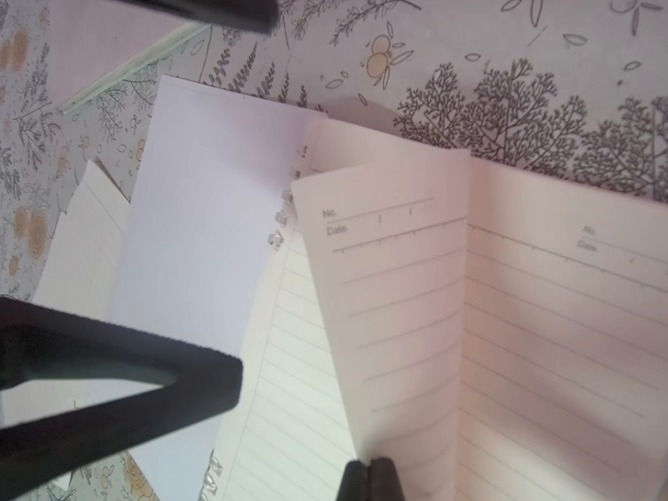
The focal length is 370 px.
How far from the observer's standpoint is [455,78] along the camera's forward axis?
0.141 meters

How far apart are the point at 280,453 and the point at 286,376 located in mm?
34

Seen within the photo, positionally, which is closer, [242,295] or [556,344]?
[556,344]

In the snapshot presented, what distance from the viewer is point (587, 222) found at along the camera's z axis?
11.1 cm

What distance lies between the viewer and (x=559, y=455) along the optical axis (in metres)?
0.109

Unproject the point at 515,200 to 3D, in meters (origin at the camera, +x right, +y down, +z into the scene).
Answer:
(0.063, -0.016, 0.124)

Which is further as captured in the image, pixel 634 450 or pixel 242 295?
pixel 242 295

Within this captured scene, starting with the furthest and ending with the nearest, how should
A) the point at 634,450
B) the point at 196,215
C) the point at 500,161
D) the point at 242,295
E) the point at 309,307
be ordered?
the point at 196,215, the point at 242,295, the point at 309,307, the point at 500,161, the point at 634,450

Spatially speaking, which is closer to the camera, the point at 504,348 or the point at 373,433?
the point at 373,433

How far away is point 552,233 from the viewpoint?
0.117 metres

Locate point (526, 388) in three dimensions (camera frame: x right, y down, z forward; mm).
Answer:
(65, 43, 117)

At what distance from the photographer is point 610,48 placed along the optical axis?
11.2 cm

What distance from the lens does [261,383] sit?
18.4cm

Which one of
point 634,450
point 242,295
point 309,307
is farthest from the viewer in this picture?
point 242,295

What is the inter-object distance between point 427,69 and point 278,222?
0.092m

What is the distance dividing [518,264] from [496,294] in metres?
0.012

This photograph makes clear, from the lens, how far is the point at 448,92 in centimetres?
14.2

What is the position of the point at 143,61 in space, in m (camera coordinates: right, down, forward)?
(-0.126, -0.117, 0.270)

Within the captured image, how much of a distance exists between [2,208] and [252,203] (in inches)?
13.91

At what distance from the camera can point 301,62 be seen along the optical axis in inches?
7.36

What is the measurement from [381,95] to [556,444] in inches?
5.44

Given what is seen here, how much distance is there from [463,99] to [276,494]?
181mm

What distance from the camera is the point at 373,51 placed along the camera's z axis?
16.4 centimetres
